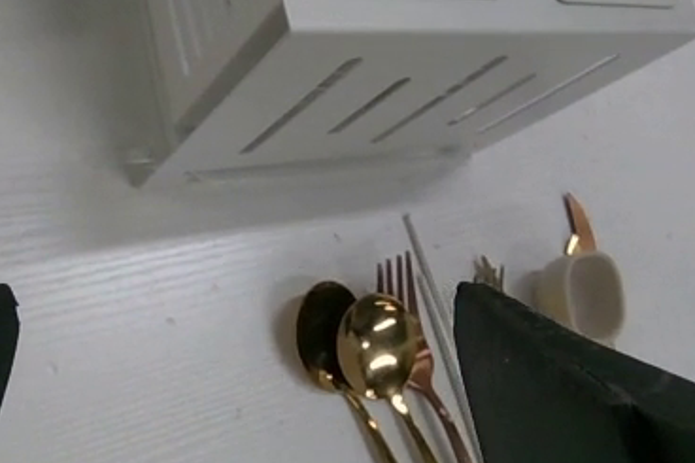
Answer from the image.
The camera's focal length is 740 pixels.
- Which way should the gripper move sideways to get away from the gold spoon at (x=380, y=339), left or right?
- left
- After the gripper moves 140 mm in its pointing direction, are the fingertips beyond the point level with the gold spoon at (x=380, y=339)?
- yes
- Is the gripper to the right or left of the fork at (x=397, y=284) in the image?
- left
